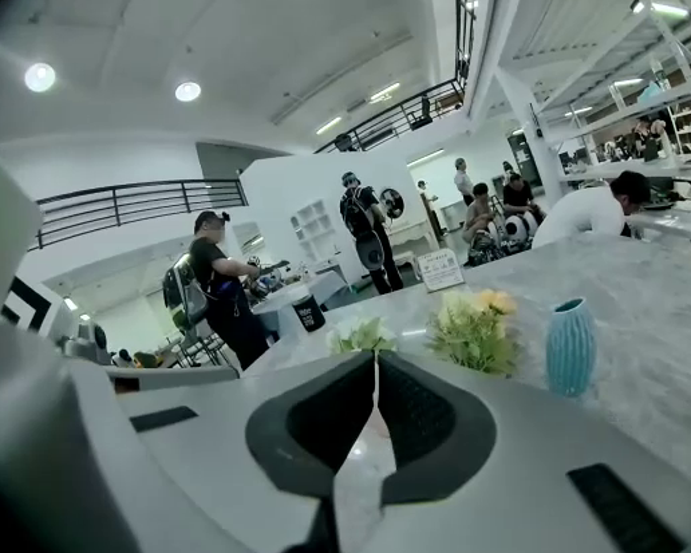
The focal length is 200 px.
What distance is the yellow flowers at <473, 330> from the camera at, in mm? It's about 238 millimeters away.
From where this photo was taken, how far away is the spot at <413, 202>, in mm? Around 3255 millimeters.
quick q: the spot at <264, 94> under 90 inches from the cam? no
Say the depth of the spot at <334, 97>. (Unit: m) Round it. Depth: 4.30 meters.
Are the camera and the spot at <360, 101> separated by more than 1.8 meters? yes
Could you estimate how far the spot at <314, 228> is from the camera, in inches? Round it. 154 inches from the camera.
